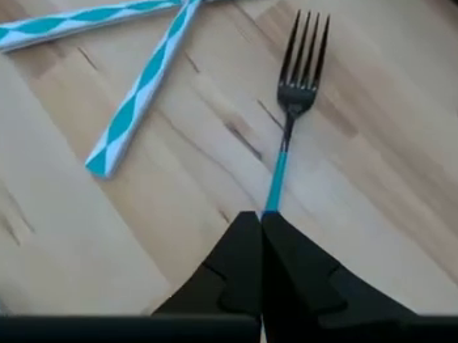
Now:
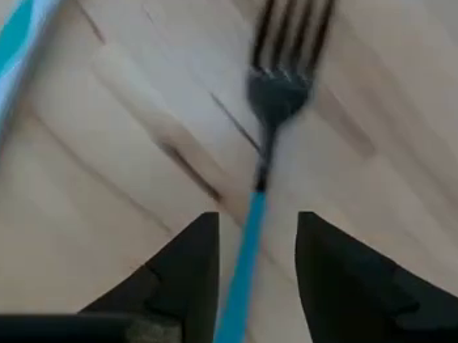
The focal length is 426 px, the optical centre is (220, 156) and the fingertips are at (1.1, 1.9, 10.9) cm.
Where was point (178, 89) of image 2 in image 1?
[238, 97]
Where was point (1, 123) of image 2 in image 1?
[143, 111]
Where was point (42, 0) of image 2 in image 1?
[169, 48]
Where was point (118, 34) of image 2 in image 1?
[206, 68]
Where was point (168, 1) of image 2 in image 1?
[234, 52]
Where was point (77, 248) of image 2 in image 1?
[179, 184]
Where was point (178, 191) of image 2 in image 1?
[237, 153]
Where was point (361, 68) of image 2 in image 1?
[344, 84]
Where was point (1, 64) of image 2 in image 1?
[146, 81]
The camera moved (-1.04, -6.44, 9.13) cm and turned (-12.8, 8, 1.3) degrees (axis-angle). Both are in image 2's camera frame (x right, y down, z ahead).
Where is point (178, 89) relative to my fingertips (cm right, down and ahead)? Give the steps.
Same point in image 1: (238, 97)
Lens distortion: small
Corrected for the turn = (238, 97) rotated by (12.8, -8, -1.3) degrees = (175, -5)
Shift in y = -5 − 89 = -94 px
Pixels from centre = -5 − 156 = -161 px
Depth = (focal length × move down − pixels from centre × move ahead) / shift = (426 × (-6.44) − (-161) × 9.13) / (-94) = (-2743.44 − (-1469.93)) / (-94) = -1273.51 / (-94) = 13.5 cm
Right of the camera = (x − centre x) × depth / focal length = (178 − 220) × 13.5 / 426 = -1.3 cm
Down from the camera = (y − centre y) × depth / focal length = (89 − 156) × 13.5 / 426 = -2.1 cm
Offset = (right, down, depth) − fingertips = (-1.3, -2.1, 13.5) − (1.1, 1.9, 10.9) = (-2.4, -4.0, 2.6) cm
Is that point where the fingertips would close? no
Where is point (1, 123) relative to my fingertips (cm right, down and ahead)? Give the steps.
Same point in image 1: (143, 111)
Lens distortion: small
Corrected for the turn = (143, 111) rotated by (12.8, -8, -1.3) degrees = (71, 10)
Shift in y = 10 − 123 = -113 px
Pixels from centre = 10 − 156 = -146 px
Depth = (focal length × move down − pixels from centre × move ahead) / shift = (426 × (-6.44) − (-146) × 9.13) / (-113) = (-2743.44 − (-1332.98)) / (-113) = -1410.46 / (-113) = 12.5 cm
Right of the camera = (x − centre x) × depth / focal length = (1 − 220) × 12.5 / 426 = -6.4 cm
Down from the camera = (y − centre y) × depth / focal length = (123 − 156) × 12.5 / 426 = -1.0 cm
Offset = (right, down, depth) − fingertips = (-6.4, -1.0, 12.5) − (1.1, 1.9, 10.9) = (-7.5, -2.9, 1.6) cm
Is that point where the fingertips would close? no
